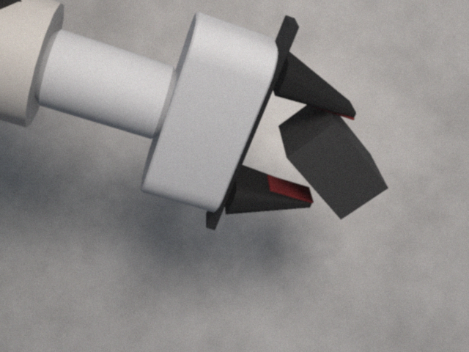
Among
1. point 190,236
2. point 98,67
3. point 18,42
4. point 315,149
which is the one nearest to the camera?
point 18,42

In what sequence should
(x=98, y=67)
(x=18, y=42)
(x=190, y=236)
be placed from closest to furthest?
(x=18, y=42), (x=98, y=67), (x=190, y=236)

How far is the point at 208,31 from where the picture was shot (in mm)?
304

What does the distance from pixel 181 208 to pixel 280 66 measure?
0.311 metres

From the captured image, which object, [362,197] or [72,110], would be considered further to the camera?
[362,197]

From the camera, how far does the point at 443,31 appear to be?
0.620 meters

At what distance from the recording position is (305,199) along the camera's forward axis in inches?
14.17

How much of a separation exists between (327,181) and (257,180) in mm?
44

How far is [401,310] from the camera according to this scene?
23.74 inches

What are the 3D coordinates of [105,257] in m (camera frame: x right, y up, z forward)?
(-0.126, -0.080, 0.606)

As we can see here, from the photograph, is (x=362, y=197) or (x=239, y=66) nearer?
(x=239, y=66)

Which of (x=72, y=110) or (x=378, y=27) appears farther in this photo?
(x=378, y=27)

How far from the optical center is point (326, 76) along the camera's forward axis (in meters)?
0.617

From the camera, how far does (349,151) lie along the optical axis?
0.332m

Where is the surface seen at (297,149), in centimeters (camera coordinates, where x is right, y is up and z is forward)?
(3.4, 1.4, 33.0)

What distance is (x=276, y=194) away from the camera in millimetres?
355

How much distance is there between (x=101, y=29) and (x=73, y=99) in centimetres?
33.1

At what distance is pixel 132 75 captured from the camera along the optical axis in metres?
0.313

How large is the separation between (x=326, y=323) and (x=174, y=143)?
34.4 centimetres

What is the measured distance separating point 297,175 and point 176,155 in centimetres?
30.0

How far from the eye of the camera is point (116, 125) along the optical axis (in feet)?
1.062

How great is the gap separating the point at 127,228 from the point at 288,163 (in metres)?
0.170

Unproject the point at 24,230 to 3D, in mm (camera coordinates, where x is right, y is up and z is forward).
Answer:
(-206, -54, 607)
